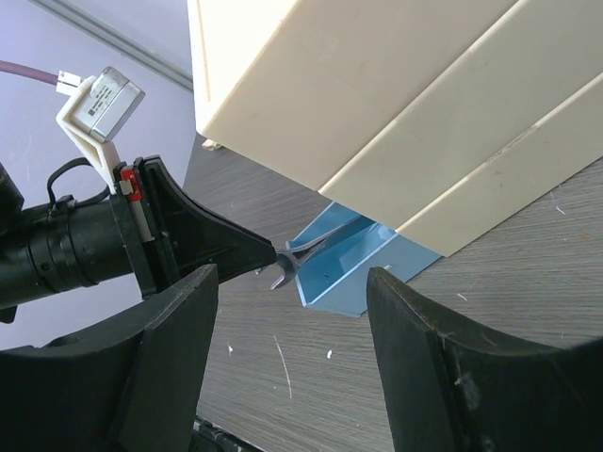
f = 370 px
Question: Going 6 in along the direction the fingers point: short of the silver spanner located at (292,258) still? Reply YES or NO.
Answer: NO

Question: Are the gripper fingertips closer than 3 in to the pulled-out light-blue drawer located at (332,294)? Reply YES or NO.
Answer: NO

